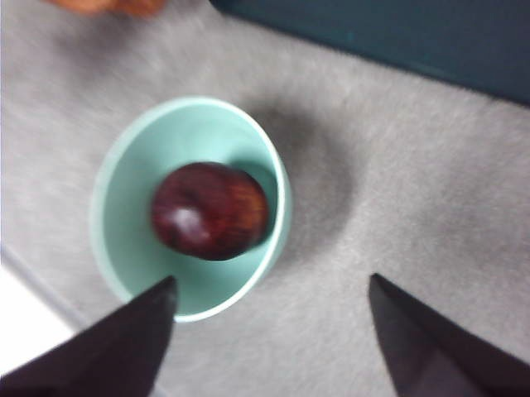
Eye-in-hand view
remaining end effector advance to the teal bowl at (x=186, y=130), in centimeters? That'd be 12.0 cm.
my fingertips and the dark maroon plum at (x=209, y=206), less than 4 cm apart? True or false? false
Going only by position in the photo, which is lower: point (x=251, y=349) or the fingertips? Point (x=251, y=349) is lower in the photo.
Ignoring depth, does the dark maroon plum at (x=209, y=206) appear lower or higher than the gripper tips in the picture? The dark maroon plum at (x=209, y=206) is higher in the picture.
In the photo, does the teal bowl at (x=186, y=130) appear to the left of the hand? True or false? true
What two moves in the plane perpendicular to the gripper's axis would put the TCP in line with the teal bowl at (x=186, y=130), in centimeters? Shift 5.2 cm to the left and 2.9 cm up.
